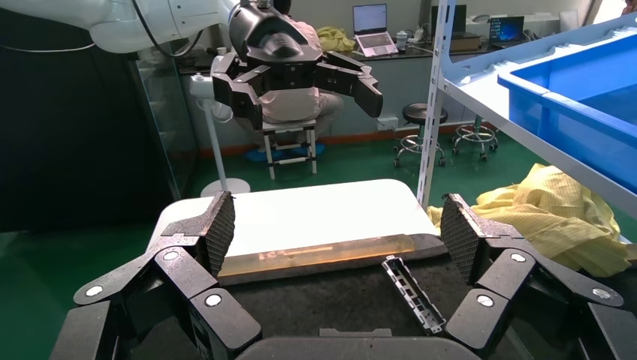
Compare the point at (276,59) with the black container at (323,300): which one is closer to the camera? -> the point at (276,59)
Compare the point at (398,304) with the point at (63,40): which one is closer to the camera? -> the point at (398,304)
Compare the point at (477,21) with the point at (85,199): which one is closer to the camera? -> the point at (85,199)
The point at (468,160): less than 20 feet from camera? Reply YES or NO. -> YES
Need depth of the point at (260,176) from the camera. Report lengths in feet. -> 7.8 feet
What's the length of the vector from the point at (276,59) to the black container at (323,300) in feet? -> 1.2 feet
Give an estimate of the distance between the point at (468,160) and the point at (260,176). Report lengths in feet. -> 5.2 feet
